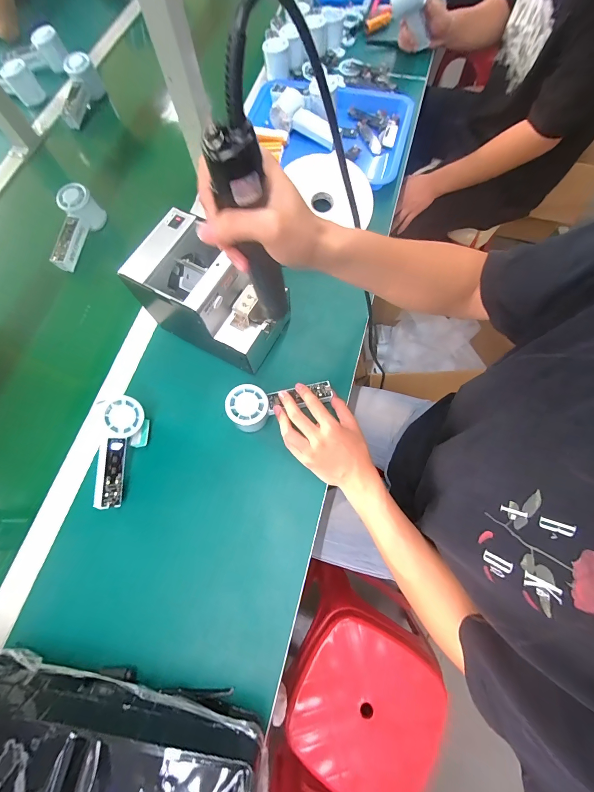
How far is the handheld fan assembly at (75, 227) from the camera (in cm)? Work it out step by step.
Endpoints: (72, 182), (72, 273)
Actual size ≈ 17.1 cm
Size in pixels = 273 - 182 = 91 px
Focal length ≈ 310 px
Distance from the camera = focal length * actual size / size in pixels = 310 * 17.1 / 91 = 58.3 cm
